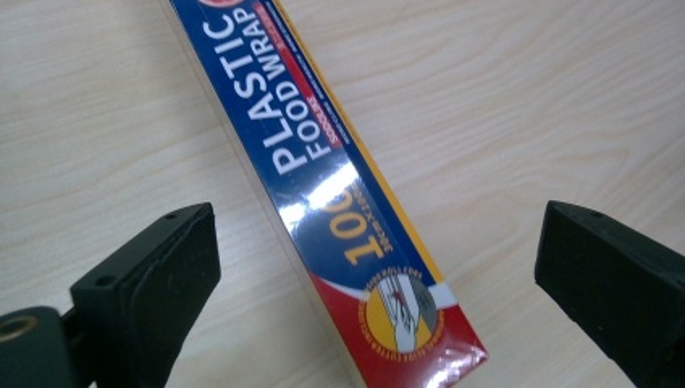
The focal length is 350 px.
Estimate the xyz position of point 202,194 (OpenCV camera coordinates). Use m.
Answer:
(-0.077, 0.000, 0.192)

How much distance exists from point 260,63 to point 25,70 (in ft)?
0.459

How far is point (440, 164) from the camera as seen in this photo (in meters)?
0.229

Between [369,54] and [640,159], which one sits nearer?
[369,54]

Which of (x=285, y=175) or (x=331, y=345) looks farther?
(x=331, y=345)

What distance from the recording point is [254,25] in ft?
0.545

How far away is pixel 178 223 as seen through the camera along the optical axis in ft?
0.263

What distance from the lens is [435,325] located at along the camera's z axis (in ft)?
0.470

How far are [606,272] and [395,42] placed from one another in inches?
8.55

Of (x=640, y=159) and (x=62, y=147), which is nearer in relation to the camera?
(x=62, y=147)

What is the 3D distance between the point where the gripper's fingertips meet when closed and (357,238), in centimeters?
3.5

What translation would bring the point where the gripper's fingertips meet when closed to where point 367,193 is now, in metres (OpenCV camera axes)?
(0.001, -0.008, 0.039)

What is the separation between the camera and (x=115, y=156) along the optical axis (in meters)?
0.188

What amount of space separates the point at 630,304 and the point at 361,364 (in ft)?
0.307

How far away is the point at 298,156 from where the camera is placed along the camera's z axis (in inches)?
5.99

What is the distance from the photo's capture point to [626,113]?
279mm

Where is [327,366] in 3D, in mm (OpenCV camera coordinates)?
(-8, 89, 181)

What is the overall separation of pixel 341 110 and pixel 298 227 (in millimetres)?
59

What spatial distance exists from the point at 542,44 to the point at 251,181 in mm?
254

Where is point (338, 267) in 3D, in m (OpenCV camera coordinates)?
(-0.002, 0.030, 0.142)

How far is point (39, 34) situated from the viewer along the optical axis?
0.198 metres

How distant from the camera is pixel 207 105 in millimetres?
208

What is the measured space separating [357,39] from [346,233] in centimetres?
15.9

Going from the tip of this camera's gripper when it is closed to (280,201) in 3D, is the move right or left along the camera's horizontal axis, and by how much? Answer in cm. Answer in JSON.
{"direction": "left", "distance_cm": 3.6}

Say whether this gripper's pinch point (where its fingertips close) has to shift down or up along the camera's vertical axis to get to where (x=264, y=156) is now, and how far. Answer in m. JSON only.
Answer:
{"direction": "up", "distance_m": 0.024}

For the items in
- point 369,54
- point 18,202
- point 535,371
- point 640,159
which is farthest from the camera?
point 640,159

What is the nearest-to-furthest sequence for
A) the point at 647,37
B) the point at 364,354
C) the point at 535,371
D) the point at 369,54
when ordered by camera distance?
the point at 364,354
the point at 535,371
the point at 369,54
the point at 647,37
